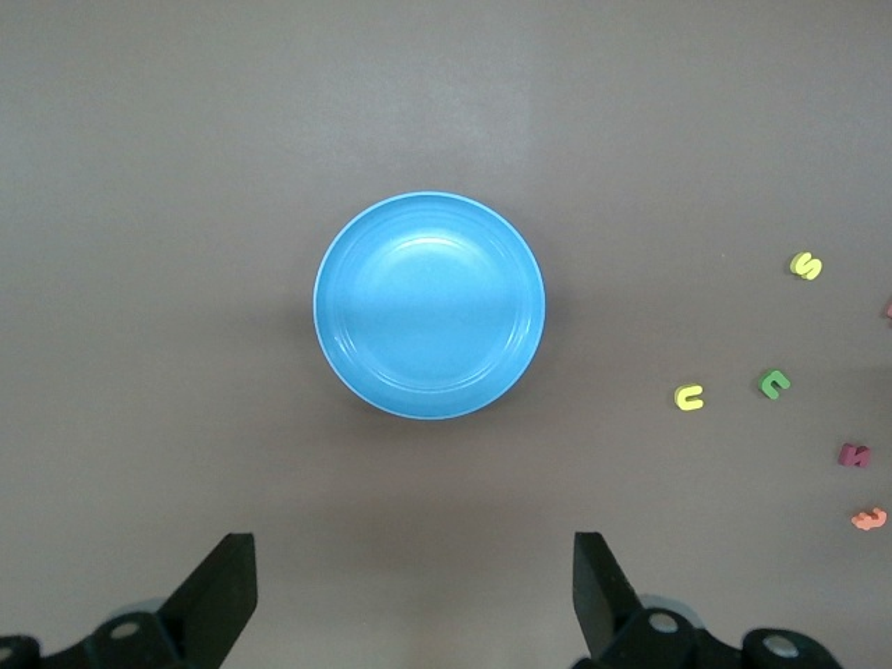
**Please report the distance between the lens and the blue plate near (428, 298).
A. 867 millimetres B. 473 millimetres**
B. 473 millimetres

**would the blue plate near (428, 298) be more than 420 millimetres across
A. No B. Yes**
A. No

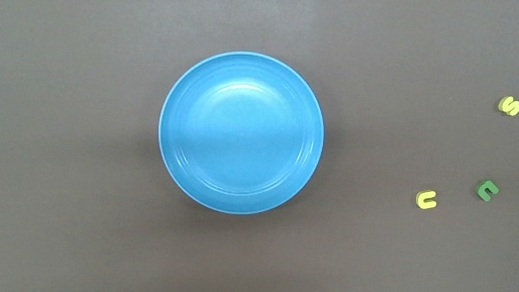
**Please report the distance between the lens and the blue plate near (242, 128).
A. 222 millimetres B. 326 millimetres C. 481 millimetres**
C. 481 millimetres

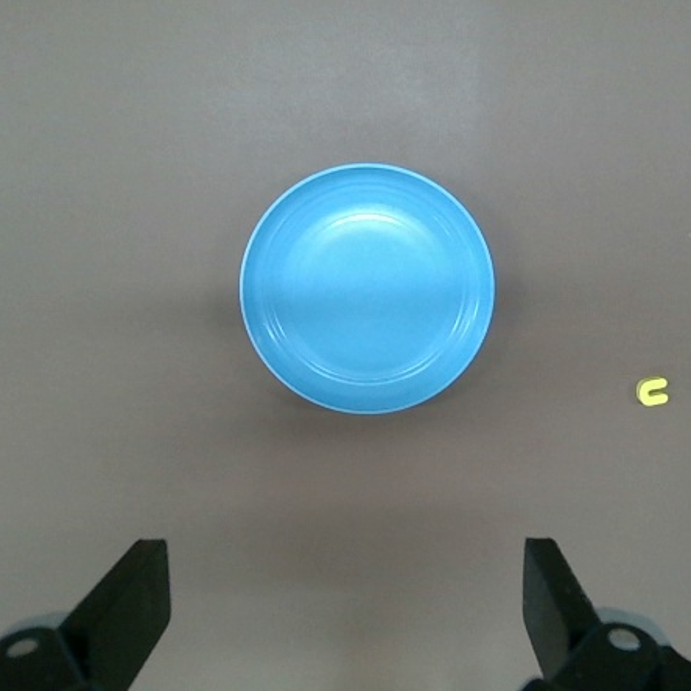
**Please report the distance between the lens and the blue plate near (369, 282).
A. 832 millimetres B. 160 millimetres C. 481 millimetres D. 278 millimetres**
C. 481 millimetres

